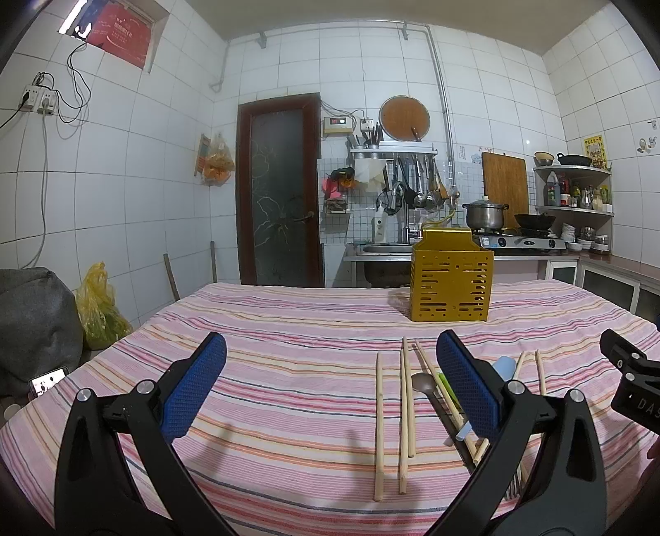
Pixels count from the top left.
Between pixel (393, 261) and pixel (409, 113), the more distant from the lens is pixel (409, 113).
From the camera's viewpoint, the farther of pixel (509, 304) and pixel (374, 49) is pixel (374, 49).
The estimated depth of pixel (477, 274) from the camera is 0.398 m.
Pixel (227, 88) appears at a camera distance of 1.612 m.
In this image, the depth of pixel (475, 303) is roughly 0.407 m.
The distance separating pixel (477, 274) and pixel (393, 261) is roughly 0.760 m.
